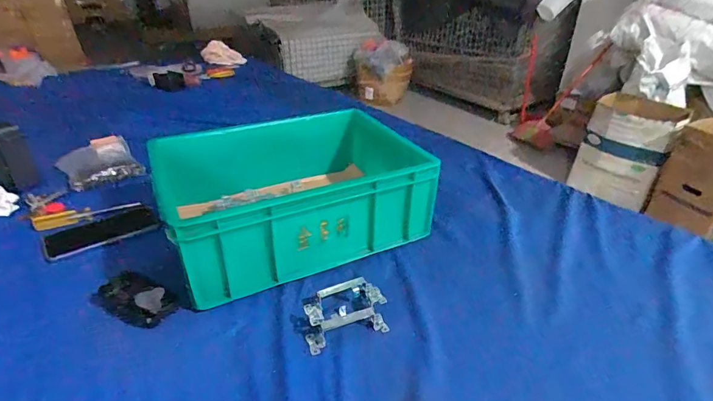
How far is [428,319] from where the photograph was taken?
0.585m

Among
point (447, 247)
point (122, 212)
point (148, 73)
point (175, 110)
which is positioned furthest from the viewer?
point (175, 110)

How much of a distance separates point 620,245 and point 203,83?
152.5cm

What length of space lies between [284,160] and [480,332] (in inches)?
21.67

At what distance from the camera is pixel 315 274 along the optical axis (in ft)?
2.115

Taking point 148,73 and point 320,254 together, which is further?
point 148,73

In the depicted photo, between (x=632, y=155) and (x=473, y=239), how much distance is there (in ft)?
6.398

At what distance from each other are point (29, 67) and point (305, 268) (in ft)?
5.040

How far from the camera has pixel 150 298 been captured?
0.575 m

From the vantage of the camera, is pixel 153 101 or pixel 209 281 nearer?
pixel 209 281

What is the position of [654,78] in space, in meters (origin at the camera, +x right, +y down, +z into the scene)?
(1.625, -0.664, 2.233)

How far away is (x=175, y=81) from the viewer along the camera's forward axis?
5.317 ft

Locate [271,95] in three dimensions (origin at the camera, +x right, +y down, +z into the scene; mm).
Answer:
(-357, -442, 1780)

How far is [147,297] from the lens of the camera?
1.883ft

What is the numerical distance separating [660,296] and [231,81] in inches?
63.42

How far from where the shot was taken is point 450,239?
2.390ft

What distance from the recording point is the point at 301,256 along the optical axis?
0.628 m

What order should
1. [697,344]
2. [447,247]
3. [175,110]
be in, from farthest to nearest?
[175,110], [447,247], [697,344]

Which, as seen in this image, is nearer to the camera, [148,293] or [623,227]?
[148,293]

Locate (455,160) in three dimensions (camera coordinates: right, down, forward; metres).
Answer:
(0.242, -0.096, 1.016)

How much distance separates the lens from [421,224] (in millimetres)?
720

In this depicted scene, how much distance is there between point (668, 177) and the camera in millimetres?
2052

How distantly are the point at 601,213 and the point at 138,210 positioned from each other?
89.0 centimetres
